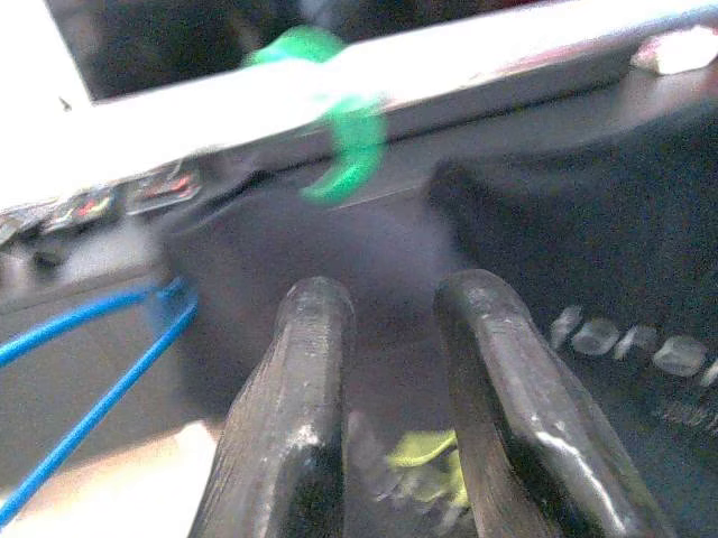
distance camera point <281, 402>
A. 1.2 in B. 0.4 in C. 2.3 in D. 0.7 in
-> C.
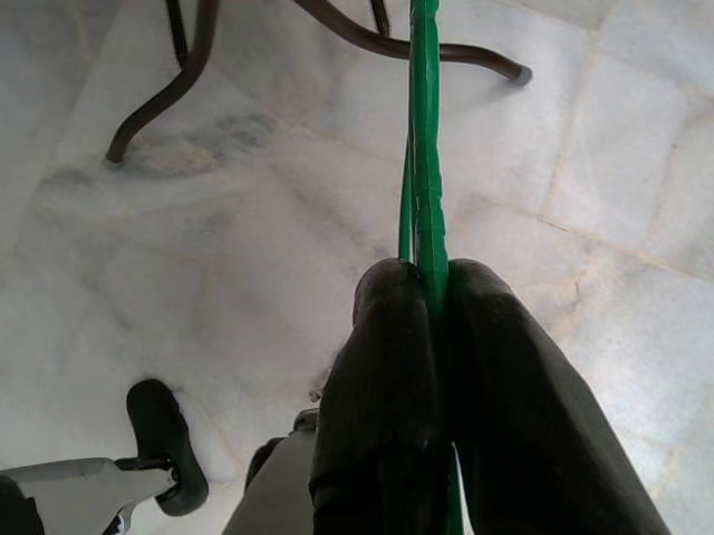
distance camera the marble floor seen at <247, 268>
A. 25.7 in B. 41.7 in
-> A.
